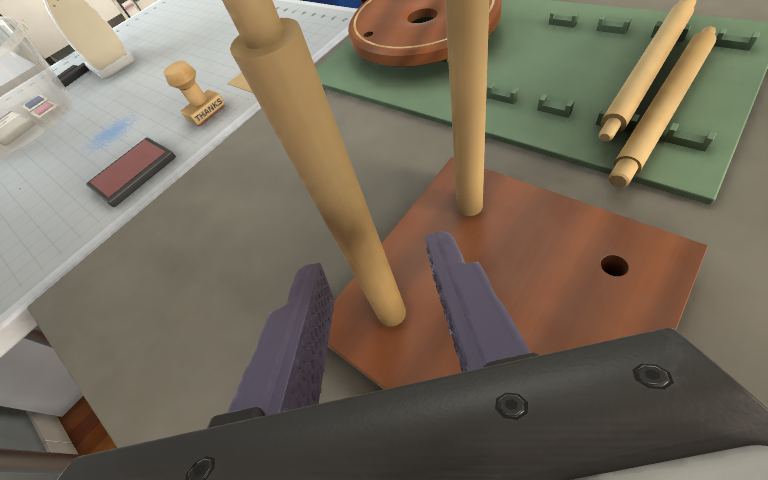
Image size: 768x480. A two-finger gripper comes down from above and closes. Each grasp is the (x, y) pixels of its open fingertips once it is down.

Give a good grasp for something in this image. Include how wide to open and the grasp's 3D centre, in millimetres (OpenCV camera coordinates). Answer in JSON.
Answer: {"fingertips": [[555, 33], [572, 11]], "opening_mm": 53, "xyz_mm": [226, -273, 457]}

